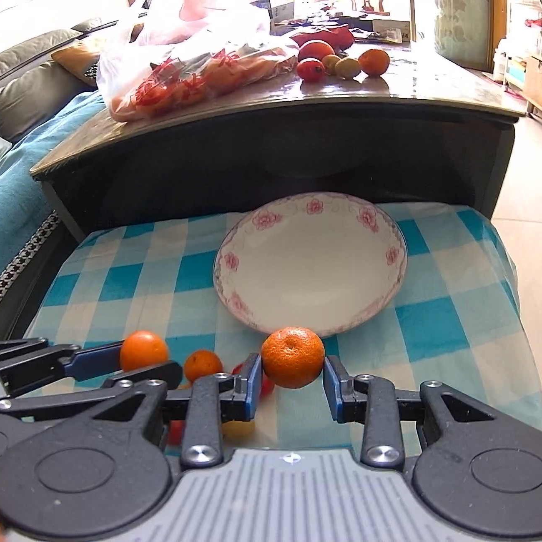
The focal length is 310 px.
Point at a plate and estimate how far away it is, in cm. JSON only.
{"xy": [312, 267], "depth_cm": 31.0}
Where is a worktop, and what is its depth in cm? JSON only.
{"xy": [414, 96], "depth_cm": 23.0}
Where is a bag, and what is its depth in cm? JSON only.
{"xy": [189, 63], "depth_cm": 25.9}
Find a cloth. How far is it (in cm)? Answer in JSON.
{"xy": [143, 275], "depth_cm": 35.1}
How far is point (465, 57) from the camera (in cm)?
165.3
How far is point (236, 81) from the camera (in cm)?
28.8
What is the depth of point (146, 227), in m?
0.41
